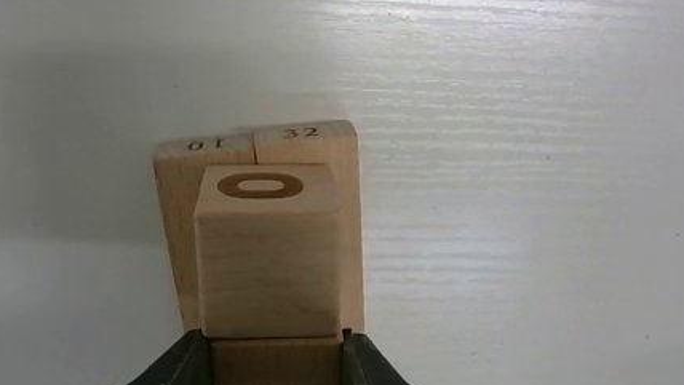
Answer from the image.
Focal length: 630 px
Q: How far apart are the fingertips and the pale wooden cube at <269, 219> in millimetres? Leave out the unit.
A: 41
